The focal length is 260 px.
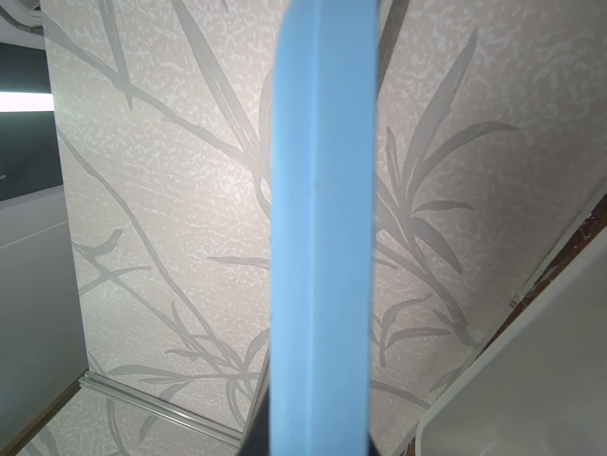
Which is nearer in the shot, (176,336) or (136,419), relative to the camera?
(176,336)

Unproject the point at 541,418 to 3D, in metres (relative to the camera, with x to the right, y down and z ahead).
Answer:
(0.239, 0.179, 0.255)

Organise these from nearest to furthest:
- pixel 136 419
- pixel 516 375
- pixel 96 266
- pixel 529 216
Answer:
pixel 516 375 < pixel 529 216 < pixel 96 266 < pixel 136 419

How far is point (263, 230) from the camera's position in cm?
53.4

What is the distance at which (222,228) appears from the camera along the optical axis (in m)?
0.551

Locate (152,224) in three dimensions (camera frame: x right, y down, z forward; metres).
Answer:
(-0.339, -0.008, 0.577)

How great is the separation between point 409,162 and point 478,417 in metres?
0.336

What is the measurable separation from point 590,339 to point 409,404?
53.4 centimetres

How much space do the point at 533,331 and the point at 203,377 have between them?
0.788 metres

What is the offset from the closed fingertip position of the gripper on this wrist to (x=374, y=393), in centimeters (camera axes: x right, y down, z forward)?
(18.0, 33.9, 54.9)

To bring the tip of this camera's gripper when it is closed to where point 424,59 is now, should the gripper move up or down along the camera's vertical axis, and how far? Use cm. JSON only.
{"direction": "up", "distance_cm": 28.3}

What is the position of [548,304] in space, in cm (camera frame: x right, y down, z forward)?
(19.8, 5.7, 20.6)

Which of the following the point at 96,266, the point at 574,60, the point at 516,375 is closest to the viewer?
the point at 516,375

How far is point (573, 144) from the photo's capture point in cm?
37.9

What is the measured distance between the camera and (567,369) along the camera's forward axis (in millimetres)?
225

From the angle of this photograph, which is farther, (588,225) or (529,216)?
(529,216)

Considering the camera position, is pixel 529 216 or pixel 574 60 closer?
pixel 574 60

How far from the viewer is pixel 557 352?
0.221m

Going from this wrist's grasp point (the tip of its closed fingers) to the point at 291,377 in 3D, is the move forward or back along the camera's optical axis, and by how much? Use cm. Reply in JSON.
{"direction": "back", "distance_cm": 4.2}

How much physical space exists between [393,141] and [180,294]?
22.98 inches

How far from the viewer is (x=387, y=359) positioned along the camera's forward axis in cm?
59.7

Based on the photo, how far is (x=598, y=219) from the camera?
14.01 inches

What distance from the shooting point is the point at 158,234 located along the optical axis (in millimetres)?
586

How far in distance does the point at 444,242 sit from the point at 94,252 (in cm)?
79.5

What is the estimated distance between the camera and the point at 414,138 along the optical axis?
0.420 meters

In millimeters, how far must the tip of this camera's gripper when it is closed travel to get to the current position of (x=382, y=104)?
414

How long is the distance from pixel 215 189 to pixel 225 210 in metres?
0.044
